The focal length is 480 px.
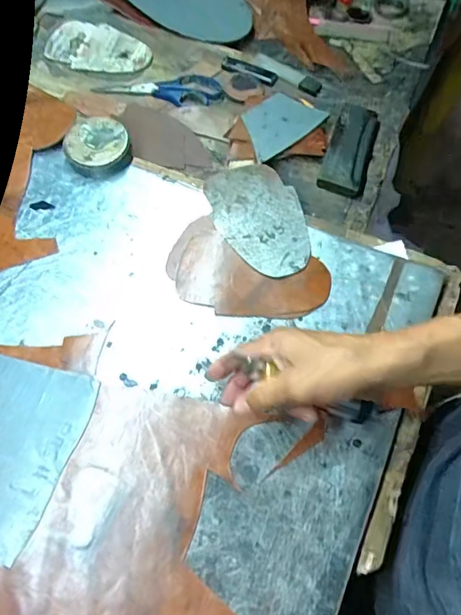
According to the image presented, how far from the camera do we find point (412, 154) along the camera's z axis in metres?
1.648

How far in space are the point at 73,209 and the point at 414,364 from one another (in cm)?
40.7

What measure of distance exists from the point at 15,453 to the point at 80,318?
0.457ft

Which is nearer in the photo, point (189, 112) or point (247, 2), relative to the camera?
point (189, 112)

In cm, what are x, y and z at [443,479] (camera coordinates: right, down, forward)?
(16.0, 13.0, 36.3)

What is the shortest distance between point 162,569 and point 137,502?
5.6cm

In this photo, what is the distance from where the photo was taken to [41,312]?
495mm

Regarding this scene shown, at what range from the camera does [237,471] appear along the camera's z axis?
429mm

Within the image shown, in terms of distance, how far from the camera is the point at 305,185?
1.970ft

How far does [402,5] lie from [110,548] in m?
0.898

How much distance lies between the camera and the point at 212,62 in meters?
0.699

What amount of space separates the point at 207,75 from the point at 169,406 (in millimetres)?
482

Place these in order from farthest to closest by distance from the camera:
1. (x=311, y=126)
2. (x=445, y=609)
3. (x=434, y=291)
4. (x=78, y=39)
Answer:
(x=78, y=39)
(x=311, y=126)
(x=434, y=291)
(x=445, y=609)

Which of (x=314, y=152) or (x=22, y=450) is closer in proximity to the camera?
(x=22, y=450)

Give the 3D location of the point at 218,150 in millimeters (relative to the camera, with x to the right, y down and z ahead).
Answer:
(-16, -206, 631)

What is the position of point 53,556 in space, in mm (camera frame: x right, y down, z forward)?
(-145, 205, 396)

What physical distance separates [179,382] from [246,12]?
2.016ft

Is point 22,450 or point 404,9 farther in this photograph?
point 404,9

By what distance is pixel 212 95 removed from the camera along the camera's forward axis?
0.654 m

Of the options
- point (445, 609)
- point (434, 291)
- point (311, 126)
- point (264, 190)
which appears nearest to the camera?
point (445, 609)

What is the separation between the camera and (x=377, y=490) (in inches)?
16.41

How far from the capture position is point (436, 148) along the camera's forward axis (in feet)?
5.607

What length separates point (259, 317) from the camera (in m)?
0.493
